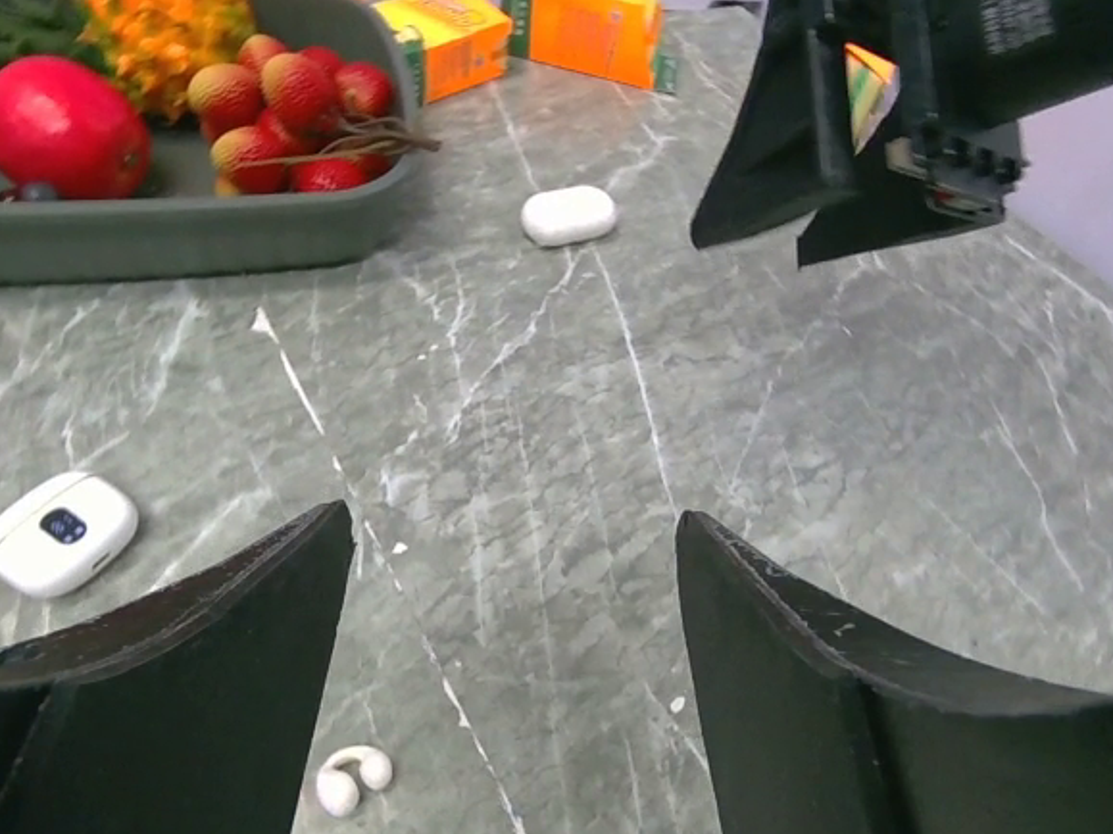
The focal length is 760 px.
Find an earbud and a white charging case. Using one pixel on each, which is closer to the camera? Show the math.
Earbud: at (339, 794), depth ≈ 27.3 cm
White charging case: at (70, 527), depth ≈ 30.6 cm
Compare the depths: 27.3 < 30.6
Closer: earbud
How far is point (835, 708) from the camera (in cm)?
6.8
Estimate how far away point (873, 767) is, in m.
0.061
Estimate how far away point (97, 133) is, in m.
0.402
